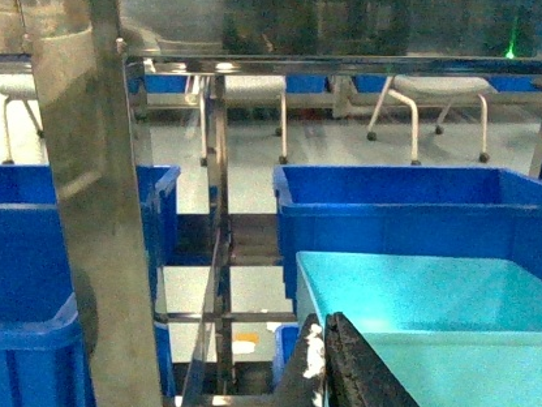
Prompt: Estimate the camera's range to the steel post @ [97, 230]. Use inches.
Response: ~9.3 inches

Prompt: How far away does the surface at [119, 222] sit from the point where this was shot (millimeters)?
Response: ~235 millimeters

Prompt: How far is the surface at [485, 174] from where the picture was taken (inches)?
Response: ~42.3 inches

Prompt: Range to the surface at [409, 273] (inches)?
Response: ~29.1 inches

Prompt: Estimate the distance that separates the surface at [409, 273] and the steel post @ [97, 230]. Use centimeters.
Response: ~58.0 centimeters

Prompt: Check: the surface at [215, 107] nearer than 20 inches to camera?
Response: No

